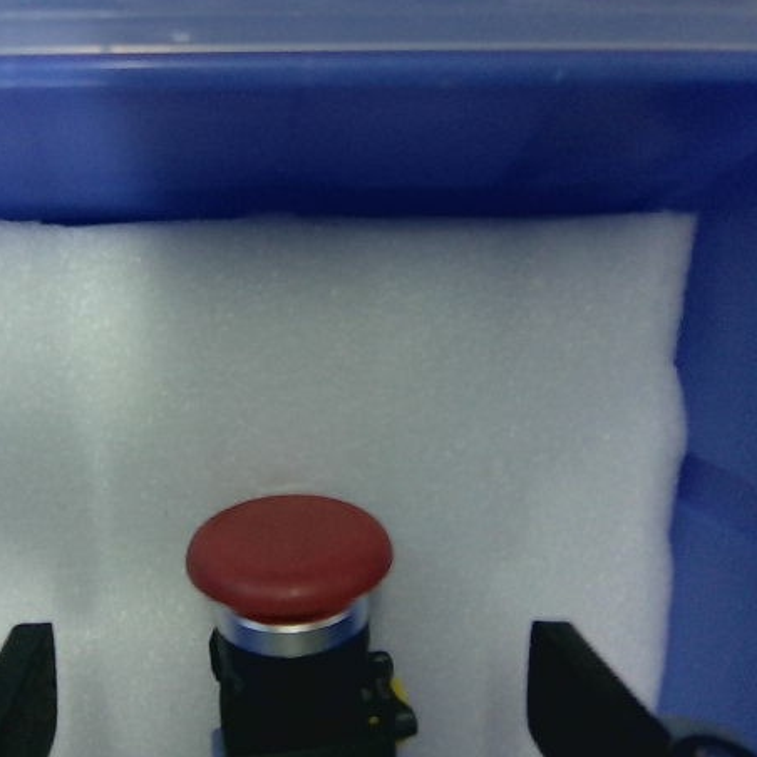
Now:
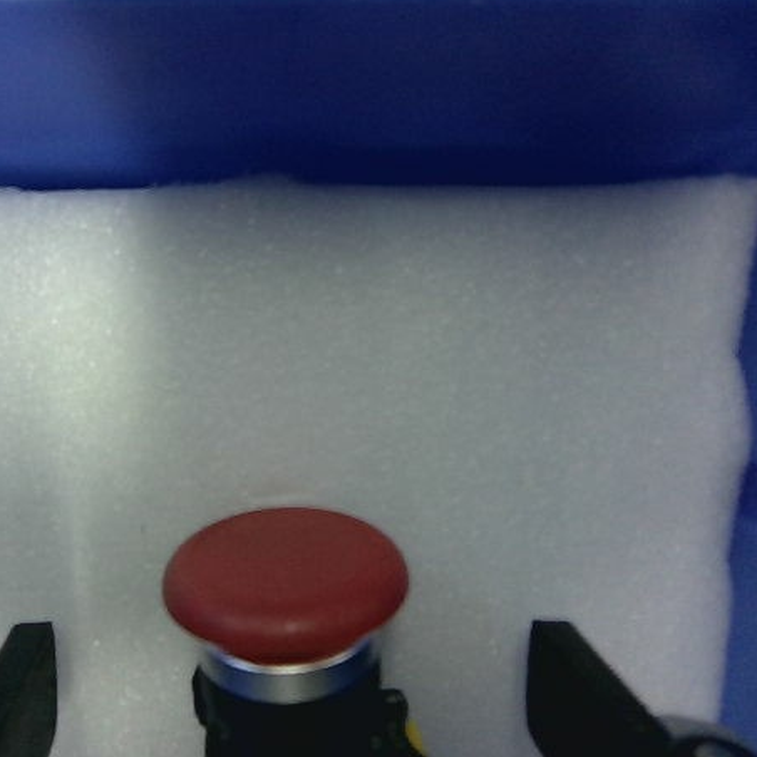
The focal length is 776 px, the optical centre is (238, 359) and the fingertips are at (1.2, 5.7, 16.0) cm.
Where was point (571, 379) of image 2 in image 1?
[533, 384]
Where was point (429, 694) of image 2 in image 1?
[411, 655]
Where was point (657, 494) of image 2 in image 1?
[607, 482]
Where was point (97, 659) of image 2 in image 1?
[125, 627]
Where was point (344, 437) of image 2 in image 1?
[338, 435]
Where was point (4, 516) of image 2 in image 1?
[45, 503]
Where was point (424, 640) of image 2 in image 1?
[407, 609]
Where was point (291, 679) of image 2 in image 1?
[294, 637]
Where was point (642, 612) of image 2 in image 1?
[595, 583]
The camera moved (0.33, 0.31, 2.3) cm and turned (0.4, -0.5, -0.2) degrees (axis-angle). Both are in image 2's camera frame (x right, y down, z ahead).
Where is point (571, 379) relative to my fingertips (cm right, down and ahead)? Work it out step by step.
Same point in image 1: (533, 384)
Lens distortion: small
With the camera's turn undone = (533, 384) rotated by (-0.4, 0.5, 0.2) degrees = (541, 391)
Parallax in x = 541 - 571 = -30 px
Pixels from centre = 541 - 238 = 303 px
Depth = (focal length × move right - pixels from centre × move ahead) / parallax = (776 × 0.33 - 303 × 2.3) / (-30) = (256.08 - 696.9) / (-30) = -440.82 / (-30) = 14.7 cm
Right of the camera = (x - centre x) × depth / focal length = (571 - 238) × 14.7 / 776 = 6.3 cm
Down from the camera = (y - centre y) × depth / focal length = (379 - 359) × 14.7 / 776 = 0.4 cm
From the fingertips = (right, down, depth) - fingertips = (6.3, 0.4, 14.7) - (1.2, 5.7, 16.0) = (5.1, -5.3, -1.3) cm
Would the fingertips close on that exact spot? no
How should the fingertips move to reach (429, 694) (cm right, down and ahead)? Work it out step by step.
Same point in image 1: (411, 655)
Lens distortion: small
With the camera's turn undone = (411, 655) rotated by (-0.4, 0.5, 0.2) degrees = (418, 662)
Parallax in y = 662 - 694 = -32 px
Pixels from centre = 662 - 359 = 303 px
Depth = (focal length × move down - pixels from centre × move ahead) / parallax = (776 × 0.31 - 303 × 2.3) / (-32) = (240.56 - 696.9) / (-32) = -456.34 / (-32) = 14.3 cm
Right of the camera = (x - centre x) × depth / focal length = (429 - 238) × 14.3 / 776 = 3.5 cm
Down from the camera = (y - centre y) × depth / focal length = (694 - 359) × 14.3 / 776 = 6.2 cm
From the fingertips = (right, down, depth) - fingertips = (3.5, 6.2, 14.3) - (1.2, 5.7, 16.0) = (2.3, 0.5, -1.7) cm
Would the fingertips close on that exact spot? maybe
